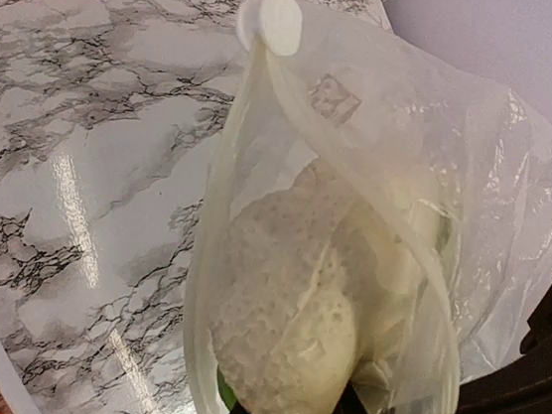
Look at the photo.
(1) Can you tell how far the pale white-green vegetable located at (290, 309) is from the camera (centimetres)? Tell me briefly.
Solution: The pale white-green vegetable located at (290, 309) has a depth from the camera of 6.9 centimetres.
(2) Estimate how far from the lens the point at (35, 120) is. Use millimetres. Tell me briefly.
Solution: The camera sees the point at (35, 120) at a depth of 217 millimetres.
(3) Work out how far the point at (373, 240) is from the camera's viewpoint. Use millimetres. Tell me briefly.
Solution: The estimated depth of the point at (373, 240) from the camera is 75 millimetres.
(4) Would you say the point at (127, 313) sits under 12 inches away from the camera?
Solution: yep
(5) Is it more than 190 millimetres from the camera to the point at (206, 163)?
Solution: yep
